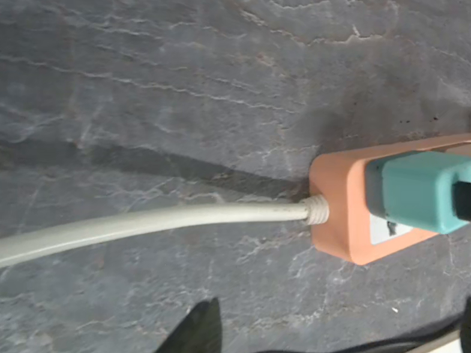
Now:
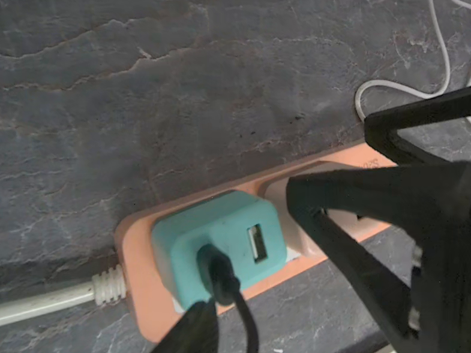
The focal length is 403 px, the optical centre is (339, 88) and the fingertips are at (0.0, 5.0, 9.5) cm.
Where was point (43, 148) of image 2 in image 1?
[286, 89]
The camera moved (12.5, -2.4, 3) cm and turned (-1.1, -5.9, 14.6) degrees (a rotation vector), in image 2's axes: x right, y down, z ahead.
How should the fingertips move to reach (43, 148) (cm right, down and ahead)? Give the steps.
In image 1: (286, 89)
Lens distortion: small
With the camera's turn undone = (286, 89) rotated by (1.1, 5.9, -14.6) degrees = (328, 89)
Parallax in x = 328 - 43 = 285 px
Pixels from centre = 328 - 339 = -11 px
Depth = (focal length * move right - pixels from centre * move ahead) / parallax = (403 * 12.5 - (-11) * 3) / 285 = (5037.5 - (-33)) / 285 = 5070.5 / 285 = 17.8 cm
Right of the camera ≈ -13.1 cm
Down from the camera ≈ 2.5 cm
From the fingertips = (right, down, depth) - fingertips = (-13.1, 2.5, 17.8) - (0.0, 5.0, 9.5) = (-13.1, -2.5, 8.3) cm
Is that point where the fingertips would close? no
